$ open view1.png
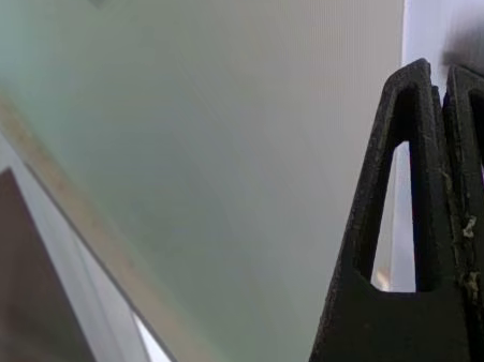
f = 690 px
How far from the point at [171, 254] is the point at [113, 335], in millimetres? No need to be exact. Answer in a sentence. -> The distance is about 583 millimetres.
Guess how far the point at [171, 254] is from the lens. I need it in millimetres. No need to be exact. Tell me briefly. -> Looks like 524 millimetres.
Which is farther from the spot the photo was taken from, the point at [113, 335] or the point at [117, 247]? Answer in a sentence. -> I think the point at [113, 335].
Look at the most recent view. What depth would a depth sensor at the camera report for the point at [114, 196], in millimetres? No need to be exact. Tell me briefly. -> Around 559 millimetres.
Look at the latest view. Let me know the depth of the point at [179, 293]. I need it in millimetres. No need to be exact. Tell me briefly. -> Somewhere near 545 millimetres.
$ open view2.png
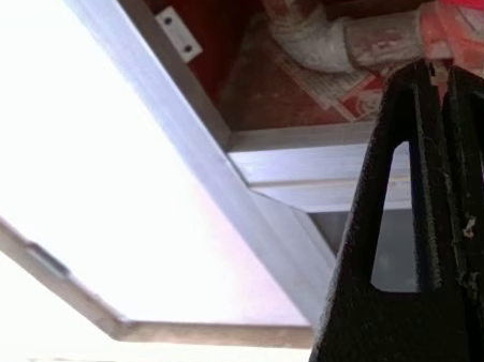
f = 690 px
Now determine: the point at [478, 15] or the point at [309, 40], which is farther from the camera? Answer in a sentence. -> The point at [309, 40] is the more distant one.
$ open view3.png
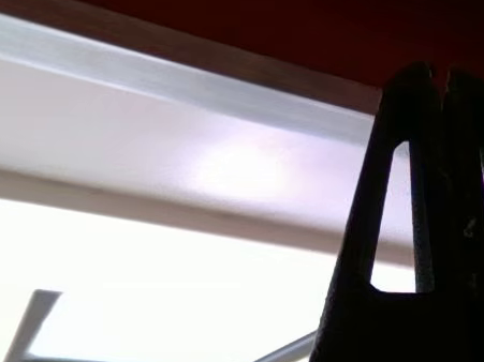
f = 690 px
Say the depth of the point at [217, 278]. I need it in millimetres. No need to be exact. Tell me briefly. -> About 1306 millimetres from the camera.
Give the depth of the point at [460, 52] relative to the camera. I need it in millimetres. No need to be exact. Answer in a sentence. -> Its depth is about 435 millimetres.
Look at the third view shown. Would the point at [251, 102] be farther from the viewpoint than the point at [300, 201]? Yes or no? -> No.
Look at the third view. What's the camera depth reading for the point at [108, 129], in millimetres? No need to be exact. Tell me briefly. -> Roughly 889 millimetres.
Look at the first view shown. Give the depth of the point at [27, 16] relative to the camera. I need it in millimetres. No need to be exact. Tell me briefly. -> About 542 millimetres from the camera.
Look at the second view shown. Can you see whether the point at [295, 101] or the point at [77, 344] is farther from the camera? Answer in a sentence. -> I'd go with the point at [77, 344].
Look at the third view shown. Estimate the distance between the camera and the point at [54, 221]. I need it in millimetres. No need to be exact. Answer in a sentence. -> The depth is 1075 millimetres.
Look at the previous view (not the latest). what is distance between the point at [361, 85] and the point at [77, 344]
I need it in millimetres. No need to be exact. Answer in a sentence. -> That's roughly 1191 millimetres.
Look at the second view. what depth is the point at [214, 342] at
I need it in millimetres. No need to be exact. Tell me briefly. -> About 1368 millimetres.
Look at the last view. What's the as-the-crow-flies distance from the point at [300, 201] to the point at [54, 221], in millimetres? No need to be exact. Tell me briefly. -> Around 348 millimetres.
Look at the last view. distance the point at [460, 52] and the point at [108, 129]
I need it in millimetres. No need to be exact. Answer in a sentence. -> It's about 543 millimetres.
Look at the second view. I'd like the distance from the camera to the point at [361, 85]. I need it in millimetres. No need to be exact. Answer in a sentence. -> The point at [361, 85] sits about 505 millimetres away.
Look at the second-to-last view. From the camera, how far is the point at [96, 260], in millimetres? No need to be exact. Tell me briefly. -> Roughly 1257 millimetres from the viewpoint.
